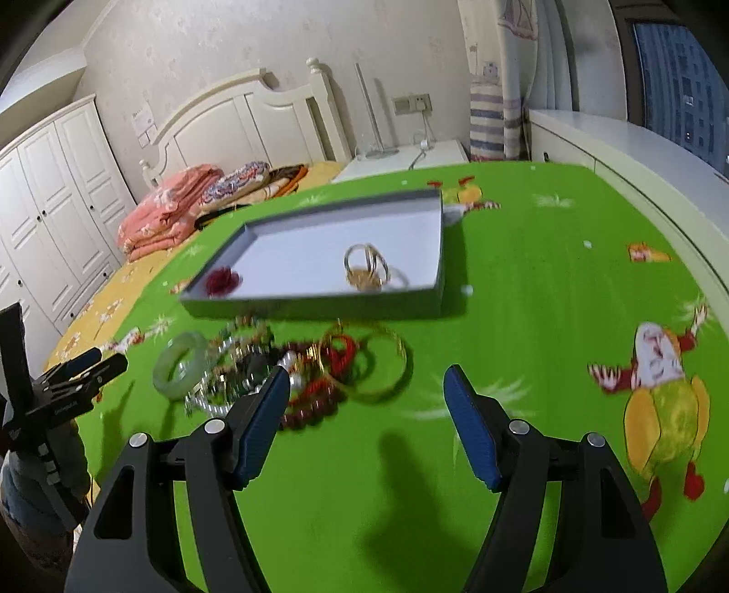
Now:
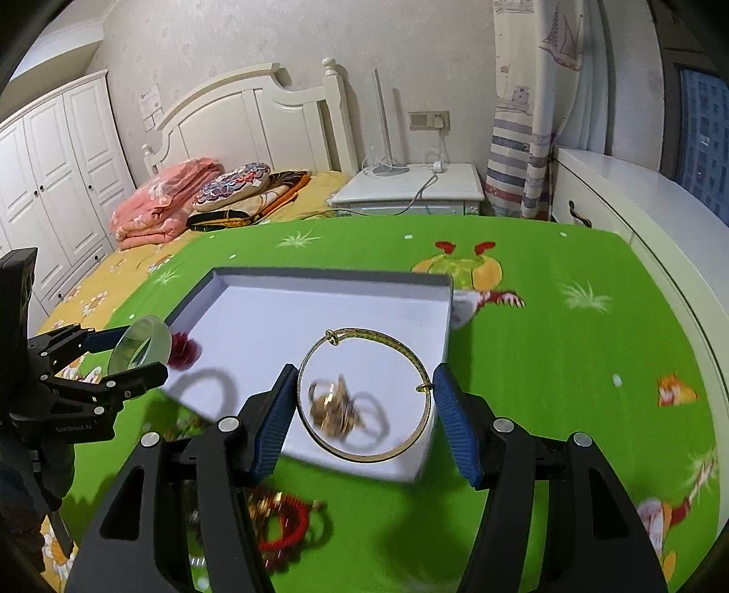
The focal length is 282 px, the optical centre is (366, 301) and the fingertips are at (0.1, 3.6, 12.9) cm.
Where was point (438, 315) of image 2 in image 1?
[433, 222]
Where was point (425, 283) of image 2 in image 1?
[420, 198]
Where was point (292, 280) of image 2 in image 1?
[314, 218]
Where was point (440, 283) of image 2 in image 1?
[431, 196]
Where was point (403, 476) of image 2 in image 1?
[424, 289]
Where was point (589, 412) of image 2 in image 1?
[569, 268]
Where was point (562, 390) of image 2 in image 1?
[542, 254]
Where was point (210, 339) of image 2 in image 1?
[247, 274]
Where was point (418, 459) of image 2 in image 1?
[434, 279]
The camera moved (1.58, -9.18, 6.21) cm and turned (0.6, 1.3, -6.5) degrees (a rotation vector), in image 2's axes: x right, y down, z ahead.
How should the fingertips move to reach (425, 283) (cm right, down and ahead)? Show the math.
Match in image 1: (420, 198)
Lens distortion: too large to triangulate
Estimated depth ≈ 24.8 cm
Right of the camera ≈ 5.3 cm
Down from the camera ≈ -1.7 cm
From the fingertips = (right, down, depth) - fingertips = (5.3, -1.7, 24.8) - (0.1, 3.6, 12.9) = (5.2, -5.3, 11.9) cm
Between the fingers? no
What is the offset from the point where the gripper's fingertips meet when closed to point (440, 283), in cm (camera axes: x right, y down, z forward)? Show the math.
Match in image 1: (431, 196)
Lens distortion: too large to triangulate
Estimated depth ≈ 24.3 cm
Right of the camera = (x - centre x) * depth / focal length = (440 - 366) * 24.3 / 282 = 6.4 cm
Down from the camera = (y - centre y) * depth / focal length = (283 - 301) * 24.3 / 282 = -1.6 cm
From the fingertips = (right, down, depth) - fingertips = (6.4, -1.6, 24.3) - (0.1, 3.6, 12.9) = (6.3, -5.2, 11.4) cm
Between the fingers? no
